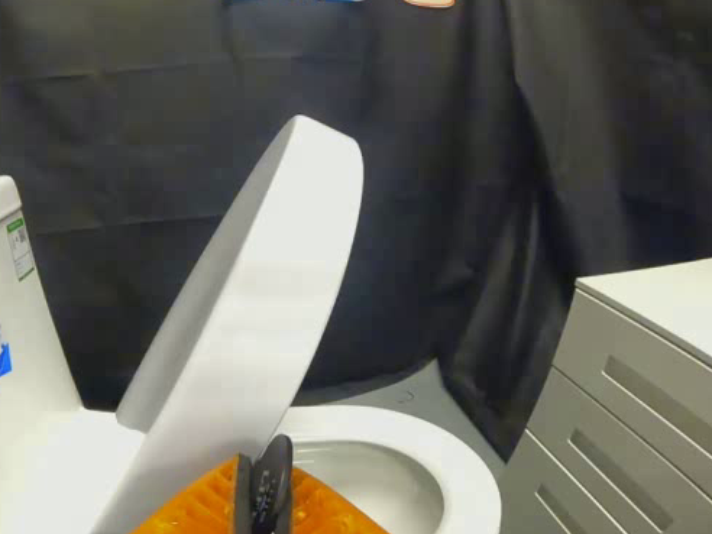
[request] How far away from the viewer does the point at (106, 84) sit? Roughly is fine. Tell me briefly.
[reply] Around 33 inches.
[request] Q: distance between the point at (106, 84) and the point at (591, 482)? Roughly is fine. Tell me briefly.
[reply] About 45 inches.
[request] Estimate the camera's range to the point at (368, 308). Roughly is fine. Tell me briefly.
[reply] Somewhere near 46 inches.
